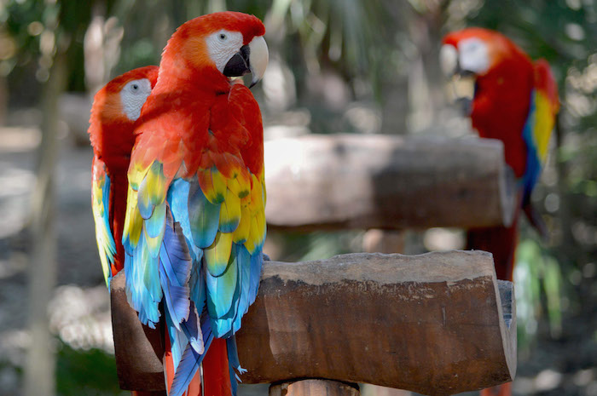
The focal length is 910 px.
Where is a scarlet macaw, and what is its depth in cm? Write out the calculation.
Location: (115, 158)
Edge pixels: (107, 283), (125, 73)
Span in pixels = √((125 - 107)² + (283 - 73)²) = 211 px
Actual span ≈ 32.5 cm
Depth = focal length · actual span / span in pixels = 910 · 32.5 / 211 = 140.2 cm
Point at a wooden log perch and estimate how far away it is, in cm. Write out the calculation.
Location: (386, 182)
Edge pixels: (267, 180), (512, 184)
Span in pixels = √((512 - 267)² + (184 - 180)²) = 245 px
Actual span ≈ 49.4 cm
Depth = focal length · actual span / span in pixels = 910 · 49.4 / 245 = 183.5 cm
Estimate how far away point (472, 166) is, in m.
1.792
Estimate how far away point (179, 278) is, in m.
1.210
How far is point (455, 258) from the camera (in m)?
1.200
